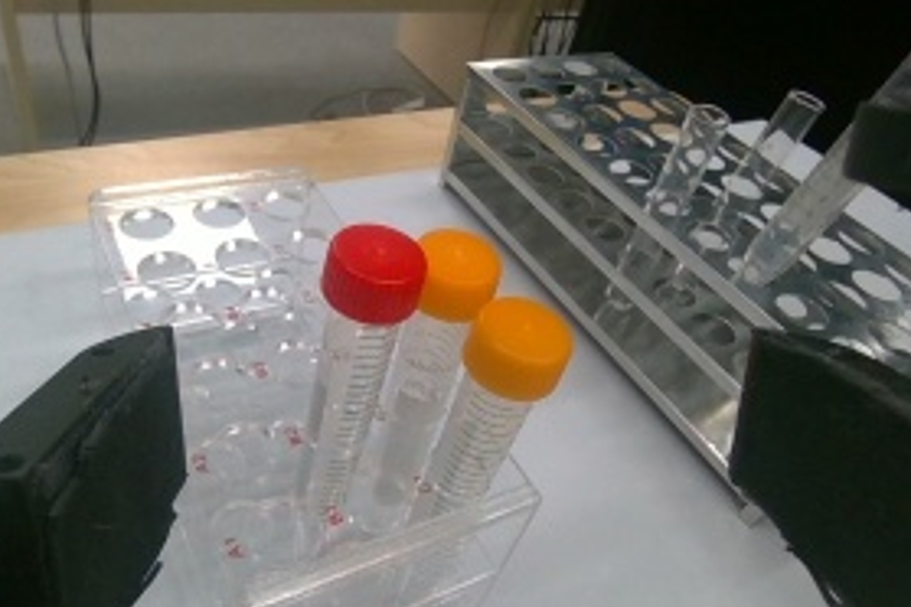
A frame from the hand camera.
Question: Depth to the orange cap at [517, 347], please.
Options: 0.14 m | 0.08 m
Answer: 0.14 m

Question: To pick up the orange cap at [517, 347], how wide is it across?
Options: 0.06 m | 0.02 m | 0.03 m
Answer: 0.02 m

